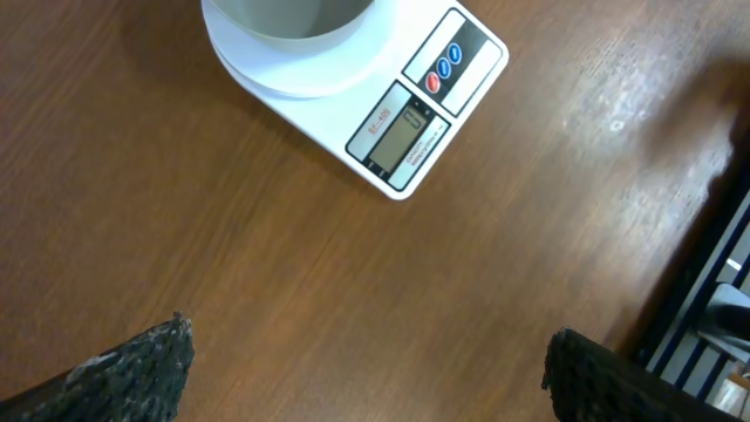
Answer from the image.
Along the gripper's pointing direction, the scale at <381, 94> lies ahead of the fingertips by 226 millimetres.
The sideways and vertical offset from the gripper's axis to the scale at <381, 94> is 5 millimetres right and 25 millimetres up.
